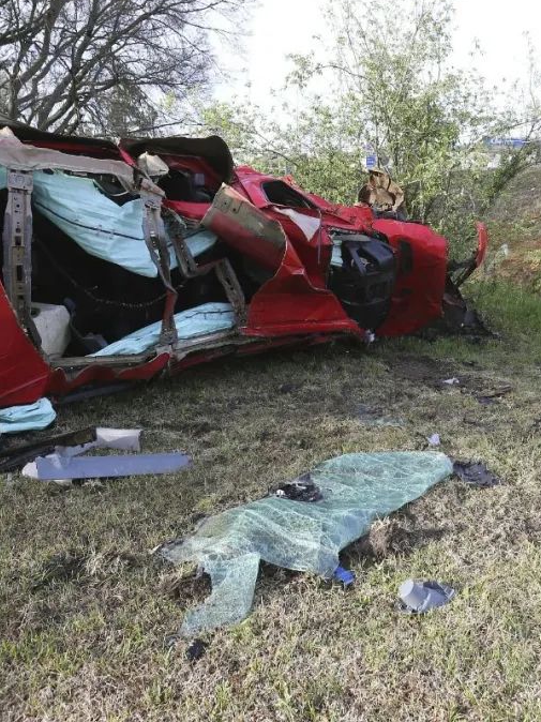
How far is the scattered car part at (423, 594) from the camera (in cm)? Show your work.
Opposite edges: (398, 591), (454, 595)
Actual size ≈ 19.7 cm
Size in the image = sqrt((454 - 398)^2 + (595 - 591)^2) = 56 px
Focal length ≈ 640 px
Distance = focal length * actual size / size in the image = 640 * 19.7 / 56 = 225.1 cm
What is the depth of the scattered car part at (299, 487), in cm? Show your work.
Opposite edges: (271, 496), (315, 483)
Actual size ≈ 20.8 cm
Size in the image = sqrt((315 - 271)^2 + (496 - 483)^2) = 46 px
Distance = focal length * actual size / size in the image = 640 * 20.8 / 46 = 289.4 cm
